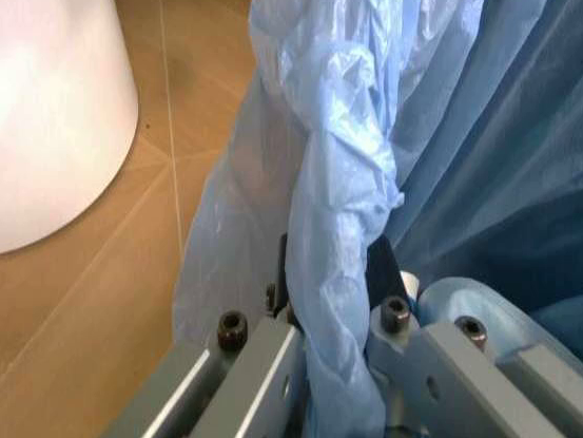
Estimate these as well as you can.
Looking at this photo, what's the depth of the spot at pixel column 517, row 72?
18.0 cm
When you look at this photo, can you tell me which of the two, the spot at pixel column 18, row 24 or the spot at pixel column 130, row 381, is positioned farther away from the camera that took it?
the spot at pixel column 130, row 381
Let me know the depth of the spot at pixel column 37, row 49.
34.5 cm
